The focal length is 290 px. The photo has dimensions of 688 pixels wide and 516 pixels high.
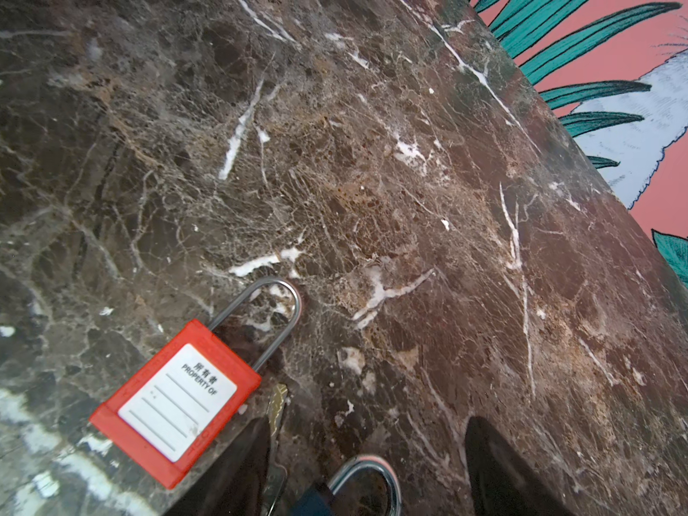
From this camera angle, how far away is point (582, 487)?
0.17 m

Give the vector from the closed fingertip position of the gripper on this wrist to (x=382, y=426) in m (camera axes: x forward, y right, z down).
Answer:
(0.061, 0.015, 0.032)

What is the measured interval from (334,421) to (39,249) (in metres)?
0.15

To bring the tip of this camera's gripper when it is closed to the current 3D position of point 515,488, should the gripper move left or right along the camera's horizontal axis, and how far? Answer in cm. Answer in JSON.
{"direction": "right", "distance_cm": 3.0}

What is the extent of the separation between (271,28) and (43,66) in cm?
14.3

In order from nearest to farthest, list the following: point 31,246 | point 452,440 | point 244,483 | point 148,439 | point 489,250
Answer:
point 244,483 < point 148,439 < point 31,246 < point 452,440 < point 489,250

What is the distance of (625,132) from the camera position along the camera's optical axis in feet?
1.07

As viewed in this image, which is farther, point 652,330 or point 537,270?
point 652,330

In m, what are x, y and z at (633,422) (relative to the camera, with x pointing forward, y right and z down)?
(0.207, 0.228, 0.121)

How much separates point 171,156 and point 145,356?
0.10 meters

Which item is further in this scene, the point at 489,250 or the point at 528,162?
the point at 528,162

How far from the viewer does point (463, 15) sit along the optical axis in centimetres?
35.0

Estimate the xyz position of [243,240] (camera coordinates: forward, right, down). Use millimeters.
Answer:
(168, -55, -9)

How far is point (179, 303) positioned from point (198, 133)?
0.320ft

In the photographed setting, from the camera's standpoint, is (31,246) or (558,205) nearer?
(31,246)

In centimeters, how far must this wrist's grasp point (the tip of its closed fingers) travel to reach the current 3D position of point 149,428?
7.9

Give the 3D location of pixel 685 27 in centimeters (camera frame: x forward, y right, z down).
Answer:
(26.5, 33.5, -21.2)

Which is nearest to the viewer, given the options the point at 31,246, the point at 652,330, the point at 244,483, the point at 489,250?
the point at 244,483

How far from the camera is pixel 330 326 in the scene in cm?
16.5

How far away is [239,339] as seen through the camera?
0.15 metres

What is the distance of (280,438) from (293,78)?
0.22 m

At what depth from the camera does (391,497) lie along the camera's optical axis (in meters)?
0.14

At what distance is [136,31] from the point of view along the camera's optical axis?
0.20 metres

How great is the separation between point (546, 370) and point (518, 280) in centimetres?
6.5

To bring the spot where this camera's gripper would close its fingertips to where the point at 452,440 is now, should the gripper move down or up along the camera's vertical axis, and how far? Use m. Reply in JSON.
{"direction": "down", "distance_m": 0.046}

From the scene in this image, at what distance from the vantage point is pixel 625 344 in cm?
23.6

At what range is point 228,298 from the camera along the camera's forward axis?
6.09 inches
